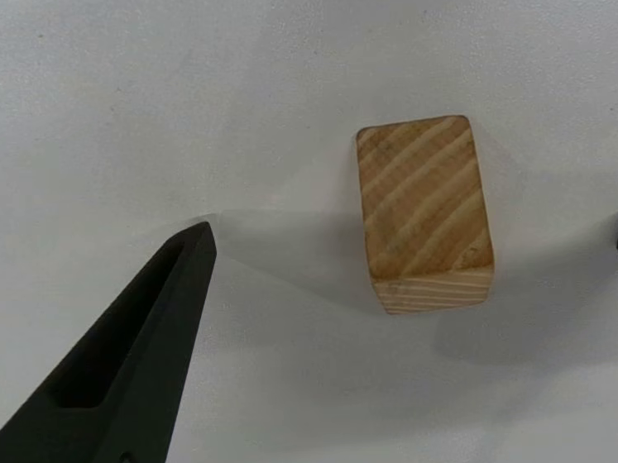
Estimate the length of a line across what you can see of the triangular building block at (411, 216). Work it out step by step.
Real span ~ 2.5 cm
Opposite edges: (363, 224), (486, 206)
Apparent span = sqrt((486 - 363)**2 + (224 - 206)**2) = 124 px
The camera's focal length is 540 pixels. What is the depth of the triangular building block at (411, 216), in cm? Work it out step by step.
Distance = focal length * real span / apparent span = 540 * 2.5 / 124 = 10.9 cm
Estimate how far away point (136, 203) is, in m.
0.13
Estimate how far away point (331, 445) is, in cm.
16.1
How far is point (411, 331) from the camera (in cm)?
14.1
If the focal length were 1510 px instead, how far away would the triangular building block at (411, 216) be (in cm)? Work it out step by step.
Distance = focal length * real span / apparent span = 1510 * 2.5 / 124 = 30.4 cm
